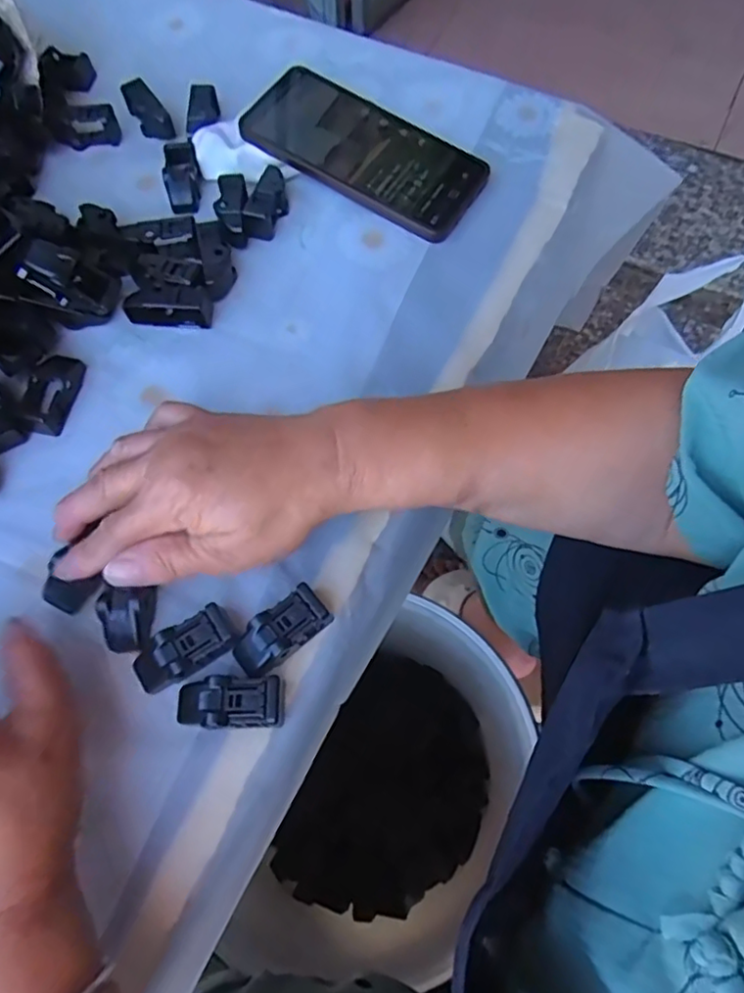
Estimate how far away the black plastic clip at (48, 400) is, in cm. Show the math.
Edge pixels: (65, 356), (33, 432)
Physical size ~ 4.8 cm
Apparent size = sqrt((65 - 33)**2 + (432 - 356)**2) = 82 px
Focal length ~ 610 px
Distance from the camera = focal length * physical size / apparent size = 610 * 4.8 / 82 = 35.7 cm
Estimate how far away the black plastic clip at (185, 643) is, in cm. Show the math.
Edge pixels: (136, 675), (231, 623)
Physical size ~ 5.3 cm
Apparent size = sqrt((231 - 136)**2 + (675 - 623)**2) = 108 px
Distance from the camera = focal length * physical size / apparent size = 610 * 5.3 / 108 = 29.9 cm
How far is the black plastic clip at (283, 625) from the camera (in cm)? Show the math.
Edge pixels: (239, 665), (319, 598)
Physical size ~ 5.1 cm
Apparent size = sqrt((319 - 239)**2 + (665 - 598)**2) = 104 px
Distance from the camera = focal length * physical size / apparent size = 610 * 5.1 / 104 = 29.9 cm
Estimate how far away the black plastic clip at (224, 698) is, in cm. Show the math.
Edge pixels: (177, 702), (284, 701)
Physical size ~ 5.0 cm
Apparent size = sqrt((284 - 177)**2 + (702 - 701)**2) = 107 px
Distance from the camera = focal length * physical size / apparent size = 610 * 5.0 / 107 = 28.5 cm
